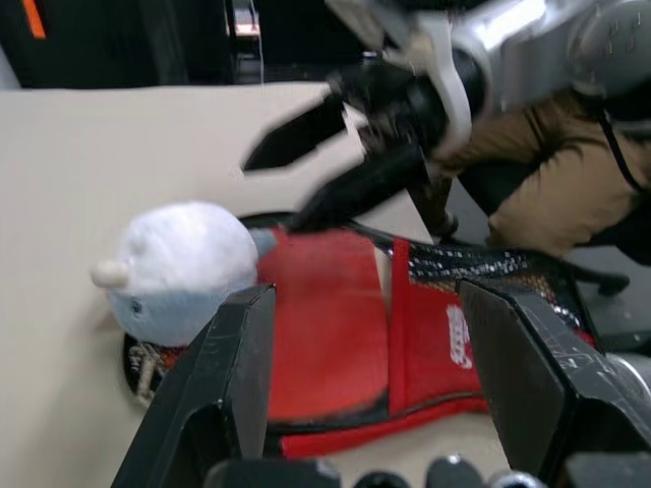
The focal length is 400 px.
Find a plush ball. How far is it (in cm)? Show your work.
Pixel: (184, 254)
Endpoints: (117, 320), (233, 215)
Size in pixels = sqrt((233 - 117)**2 + (320 - 215)**2) = 156 px
Real size ~ 8.6 cm
Depth = focal length * real size / size in pixels = 400 * 8.6 / 156 = 22.1 cm
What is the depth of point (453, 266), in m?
0.291
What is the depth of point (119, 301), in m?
0.205
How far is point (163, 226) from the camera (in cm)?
21.1
